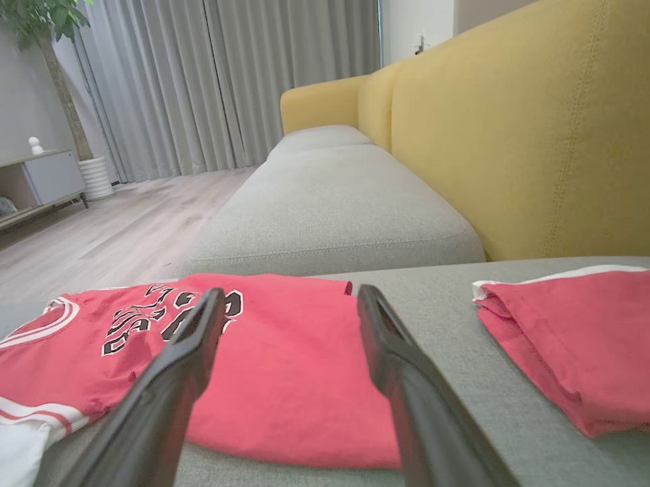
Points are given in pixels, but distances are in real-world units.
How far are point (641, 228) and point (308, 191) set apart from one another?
571 millimetres

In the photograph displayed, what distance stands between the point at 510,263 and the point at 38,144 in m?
3.215

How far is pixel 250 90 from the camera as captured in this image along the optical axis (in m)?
3.314

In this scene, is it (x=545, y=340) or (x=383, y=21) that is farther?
(x=383, y=21)

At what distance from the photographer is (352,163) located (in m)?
1.066

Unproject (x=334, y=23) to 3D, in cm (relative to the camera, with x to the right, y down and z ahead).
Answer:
(7.9, -197.6, 315.5)

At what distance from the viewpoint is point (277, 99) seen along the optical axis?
11.012 feet

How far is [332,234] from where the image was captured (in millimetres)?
592

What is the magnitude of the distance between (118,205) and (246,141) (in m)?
1.467

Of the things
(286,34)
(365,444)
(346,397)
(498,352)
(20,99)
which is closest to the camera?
(365,444)

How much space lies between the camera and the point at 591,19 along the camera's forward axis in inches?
17.21

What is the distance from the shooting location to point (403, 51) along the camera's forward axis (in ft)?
7.967

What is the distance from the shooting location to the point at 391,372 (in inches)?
3.10

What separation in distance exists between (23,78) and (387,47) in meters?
2.935

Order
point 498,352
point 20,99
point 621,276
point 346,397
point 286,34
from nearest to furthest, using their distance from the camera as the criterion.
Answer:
point 346,397
point 498,352
point 621,276
point 20,99
point 286,34

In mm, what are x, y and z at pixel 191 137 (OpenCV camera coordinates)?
(-1397, -1109, 3442)

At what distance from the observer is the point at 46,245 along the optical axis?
1.832 meters

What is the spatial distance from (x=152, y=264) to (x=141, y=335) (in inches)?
51.47

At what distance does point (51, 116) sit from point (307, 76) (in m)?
2.308

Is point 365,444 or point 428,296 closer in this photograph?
point 365,444

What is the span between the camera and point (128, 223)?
2.057m

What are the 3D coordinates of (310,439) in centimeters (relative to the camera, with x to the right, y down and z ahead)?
(-0.8, 10.9, 17.7)

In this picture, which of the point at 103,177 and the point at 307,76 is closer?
the point at 103,177
